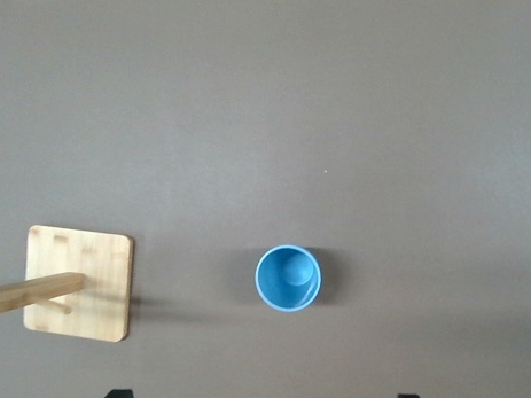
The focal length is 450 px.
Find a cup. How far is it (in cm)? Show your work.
Pixel: (288, 271)
Endpoints: (288, 244), (288, 311)
Size in pixels = 311 − 244 = 67 px
Real size ≈ 8.7 cm
Distance from the camera = focal length × real size / size in pixels = 450 × 8.7 / 67 = 58.4 cm
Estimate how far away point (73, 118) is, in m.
0.66
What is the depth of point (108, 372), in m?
0.68
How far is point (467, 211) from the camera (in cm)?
60.8
